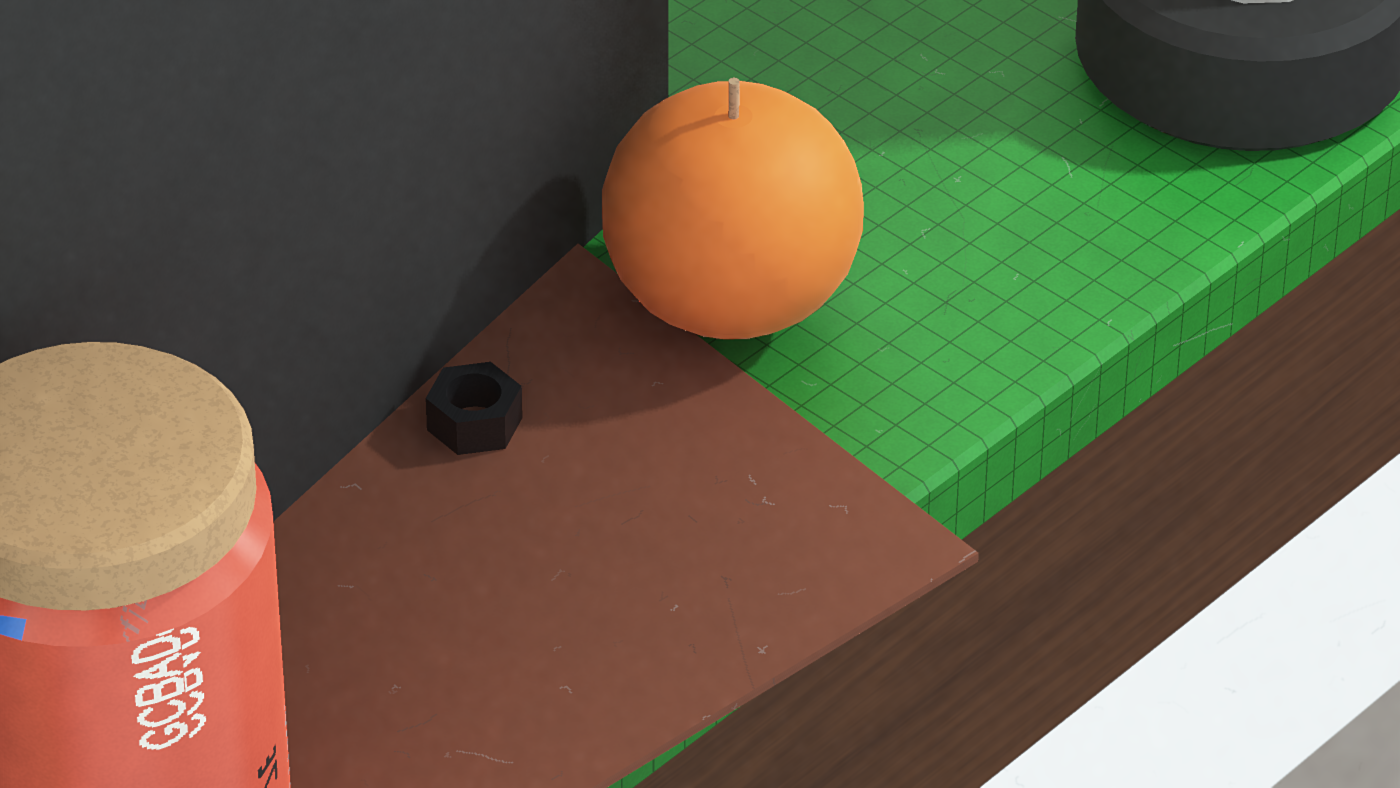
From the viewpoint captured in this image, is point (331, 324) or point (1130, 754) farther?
point (331, 324)

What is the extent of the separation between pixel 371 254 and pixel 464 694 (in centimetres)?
10.3

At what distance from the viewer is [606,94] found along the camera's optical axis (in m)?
1.241

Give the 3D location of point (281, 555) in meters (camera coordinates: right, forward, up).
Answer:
(-0.093, 1.177, -0.036)

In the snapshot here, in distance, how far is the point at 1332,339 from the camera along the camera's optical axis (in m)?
2.493

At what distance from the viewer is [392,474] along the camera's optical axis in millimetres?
1198

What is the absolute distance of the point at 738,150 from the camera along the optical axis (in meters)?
1.198

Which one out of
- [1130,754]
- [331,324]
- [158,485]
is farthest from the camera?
[331,324]

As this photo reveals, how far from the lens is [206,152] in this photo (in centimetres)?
110.0

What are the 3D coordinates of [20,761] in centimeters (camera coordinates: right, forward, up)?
(-13.4, 104.0, -7.2)

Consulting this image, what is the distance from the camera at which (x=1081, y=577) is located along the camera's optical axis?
2.371 m

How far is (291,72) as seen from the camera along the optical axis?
1.116 meters

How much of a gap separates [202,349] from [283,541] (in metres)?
0.068

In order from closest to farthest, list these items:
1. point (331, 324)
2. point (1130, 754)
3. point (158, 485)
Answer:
point (1130, 754) < point (158, 485) < point (331, 324)

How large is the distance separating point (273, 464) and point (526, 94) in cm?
10.6

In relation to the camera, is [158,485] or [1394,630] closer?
[1394,630]

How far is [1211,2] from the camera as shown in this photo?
1277mm

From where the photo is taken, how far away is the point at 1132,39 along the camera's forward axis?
1279 millimetres

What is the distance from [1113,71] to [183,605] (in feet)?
1.177

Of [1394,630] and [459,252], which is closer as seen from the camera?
[1394,630]

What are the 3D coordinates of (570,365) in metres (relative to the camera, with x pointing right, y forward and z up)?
(-0.030, 1.226, 0.007)

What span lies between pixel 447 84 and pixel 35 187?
0.149 m

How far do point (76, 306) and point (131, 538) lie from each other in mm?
88
